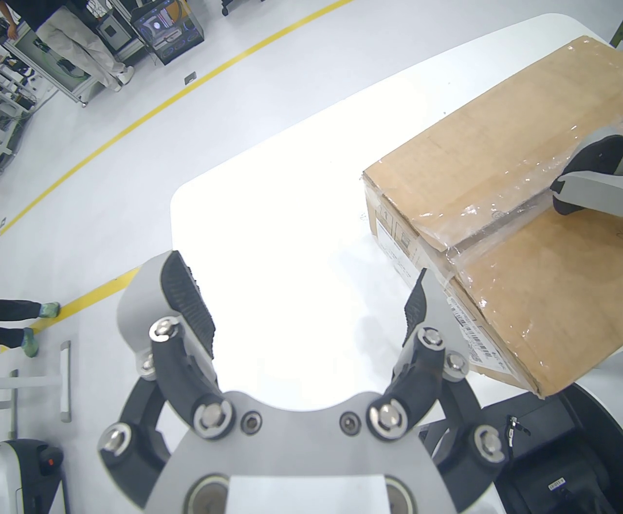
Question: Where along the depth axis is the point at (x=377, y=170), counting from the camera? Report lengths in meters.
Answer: 0.238 m

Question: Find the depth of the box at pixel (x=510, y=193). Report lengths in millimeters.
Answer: 191 mm

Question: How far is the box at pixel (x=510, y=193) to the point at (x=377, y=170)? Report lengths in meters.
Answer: 0.118 m

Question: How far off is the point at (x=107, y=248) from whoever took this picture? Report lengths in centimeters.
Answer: 154.6 cm

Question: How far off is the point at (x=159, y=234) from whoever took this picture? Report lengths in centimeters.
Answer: 143.7 cm

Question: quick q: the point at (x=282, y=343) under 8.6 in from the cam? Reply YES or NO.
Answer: NO

